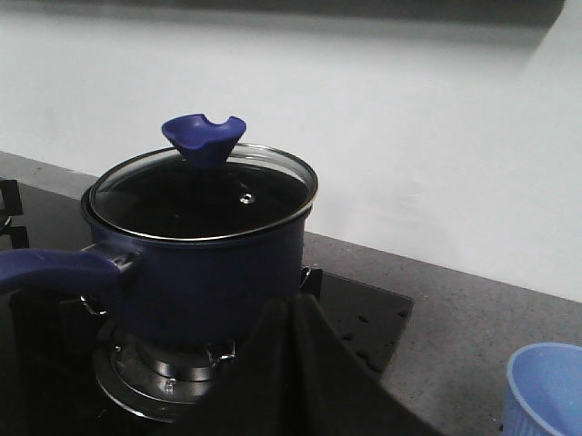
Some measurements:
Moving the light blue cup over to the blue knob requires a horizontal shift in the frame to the left.
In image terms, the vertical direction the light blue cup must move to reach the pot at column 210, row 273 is up.
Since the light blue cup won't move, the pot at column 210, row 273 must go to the right in the image to meet it.
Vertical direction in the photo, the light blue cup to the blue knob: up.
